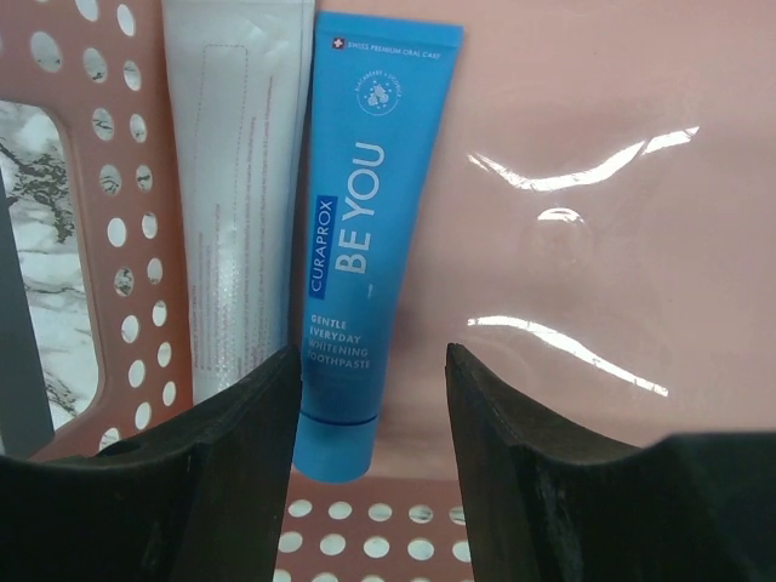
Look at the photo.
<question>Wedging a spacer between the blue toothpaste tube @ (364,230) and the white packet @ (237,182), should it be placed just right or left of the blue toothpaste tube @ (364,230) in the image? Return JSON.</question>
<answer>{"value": "left"}</answer>
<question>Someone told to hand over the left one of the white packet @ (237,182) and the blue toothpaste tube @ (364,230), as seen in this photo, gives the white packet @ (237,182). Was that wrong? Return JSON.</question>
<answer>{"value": "no"}</answer>
